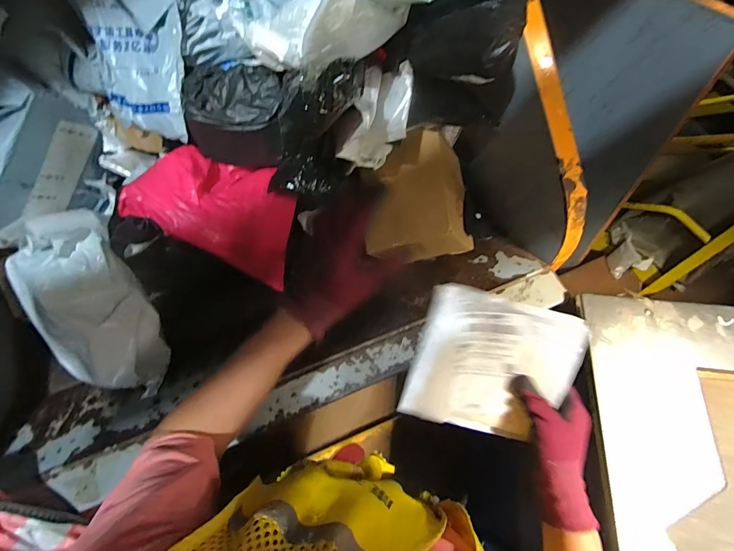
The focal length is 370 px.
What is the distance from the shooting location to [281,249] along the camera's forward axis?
63.0 cm

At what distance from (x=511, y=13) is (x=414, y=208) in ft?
1.008

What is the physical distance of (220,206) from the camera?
54.9cm

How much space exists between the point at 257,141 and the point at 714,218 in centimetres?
143.8

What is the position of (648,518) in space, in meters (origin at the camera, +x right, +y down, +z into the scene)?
(0.379, 0.326, 0.504)

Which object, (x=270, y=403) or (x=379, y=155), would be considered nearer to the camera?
(x=270, y=403)

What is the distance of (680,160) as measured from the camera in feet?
4.100

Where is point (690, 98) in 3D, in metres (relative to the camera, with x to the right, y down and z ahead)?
(0.887, -0.485, 1.026)

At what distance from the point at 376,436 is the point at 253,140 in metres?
1.093

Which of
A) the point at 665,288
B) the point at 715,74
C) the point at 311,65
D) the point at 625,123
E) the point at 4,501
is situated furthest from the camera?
the point at 665,288

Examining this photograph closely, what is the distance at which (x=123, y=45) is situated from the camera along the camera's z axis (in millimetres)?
519

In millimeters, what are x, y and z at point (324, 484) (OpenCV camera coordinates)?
(-39, 191, 343)

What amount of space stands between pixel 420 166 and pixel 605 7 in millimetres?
984

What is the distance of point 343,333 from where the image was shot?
0.670m

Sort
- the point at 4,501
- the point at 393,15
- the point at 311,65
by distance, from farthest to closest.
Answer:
1. the point at 4,501
2. the point at 393,15
3. the point at 311,65

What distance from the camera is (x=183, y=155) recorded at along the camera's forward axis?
561 millimetres

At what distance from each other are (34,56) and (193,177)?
356mm

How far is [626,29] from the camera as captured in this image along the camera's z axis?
1099mm

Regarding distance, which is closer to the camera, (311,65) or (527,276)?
(311,65)

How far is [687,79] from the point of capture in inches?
39.76

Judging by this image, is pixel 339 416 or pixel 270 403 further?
pixel 339 416

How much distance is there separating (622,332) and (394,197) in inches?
16.96

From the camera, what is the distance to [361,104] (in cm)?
48.7
